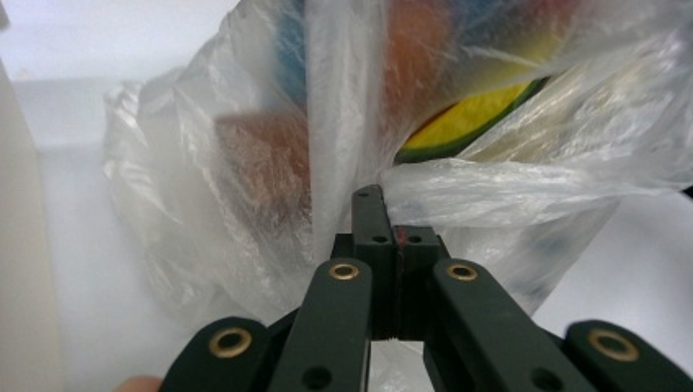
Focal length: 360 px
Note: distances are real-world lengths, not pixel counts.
The distance separating the point at 579,268 and the point at 136,325 is roughly 0.24 metres.
The photo places the point at 639,203 at a depth of 0.28 metres.
Of the point at 579,268 and the point at 46,222, the one farther from the camera is the point at 579,268.
